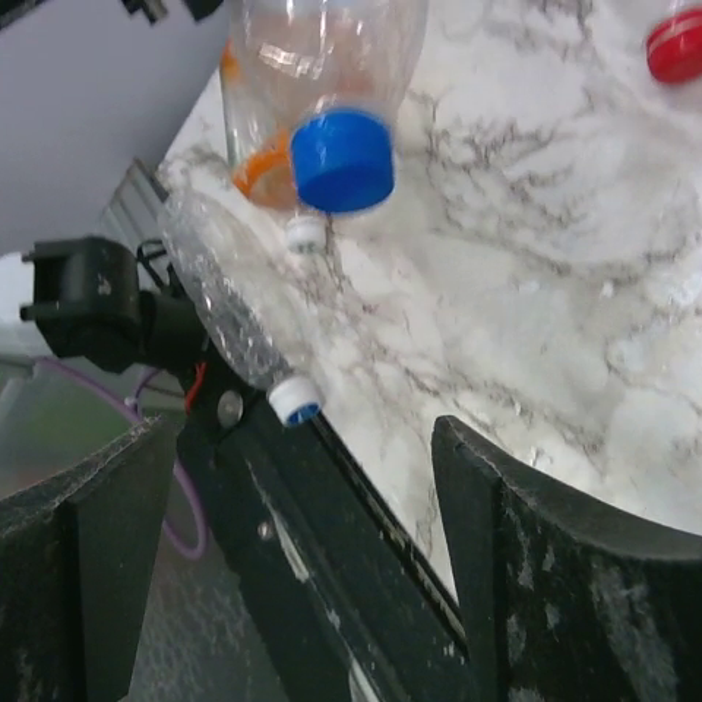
left/right shift for the blue cap at (340, 152) ... 1.1 centimetres to the right
the red cap at (688, 43) left/right of gripper ... right
the blue-capped bottle at (329, 65) distance (gripper tips) ... 10.2 centimetres
